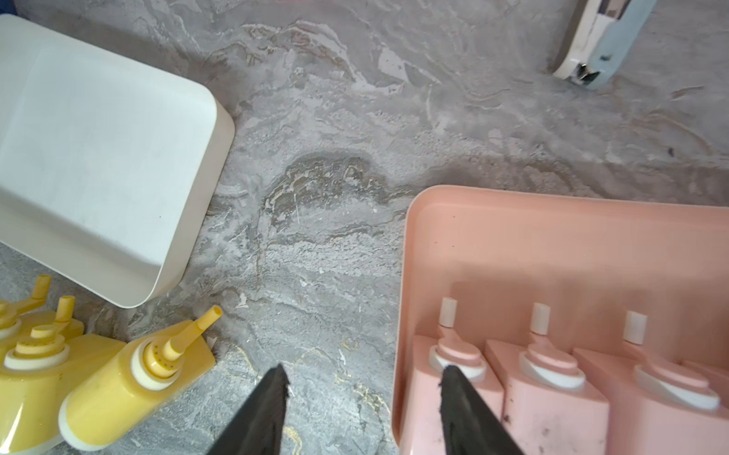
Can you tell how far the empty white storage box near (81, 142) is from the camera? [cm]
approximately 32 centimetres

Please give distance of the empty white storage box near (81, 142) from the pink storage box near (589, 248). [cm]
approximately 49 centimetres

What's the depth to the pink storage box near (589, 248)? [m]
approximately 0.25 metres

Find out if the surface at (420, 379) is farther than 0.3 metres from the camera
no

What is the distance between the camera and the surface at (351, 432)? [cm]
approximately 28 centimetres

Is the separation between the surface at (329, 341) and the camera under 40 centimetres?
yes

